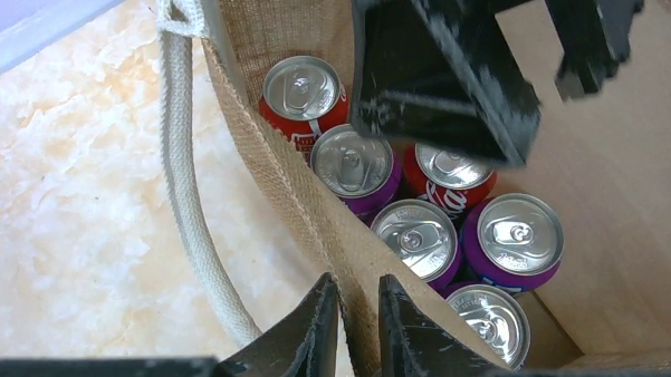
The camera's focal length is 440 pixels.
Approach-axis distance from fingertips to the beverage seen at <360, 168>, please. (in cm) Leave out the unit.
13.1
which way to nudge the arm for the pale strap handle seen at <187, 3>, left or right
left
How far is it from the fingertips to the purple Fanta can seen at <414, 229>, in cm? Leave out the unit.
12.6
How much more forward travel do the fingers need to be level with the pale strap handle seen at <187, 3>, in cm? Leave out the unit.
6.0
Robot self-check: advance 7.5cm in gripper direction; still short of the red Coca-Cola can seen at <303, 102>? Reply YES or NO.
YES.
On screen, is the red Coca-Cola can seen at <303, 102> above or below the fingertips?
Above.
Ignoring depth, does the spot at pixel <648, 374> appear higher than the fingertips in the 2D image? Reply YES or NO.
NO.
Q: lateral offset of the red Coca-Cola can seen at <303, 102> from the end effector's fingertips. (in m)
left 0.040
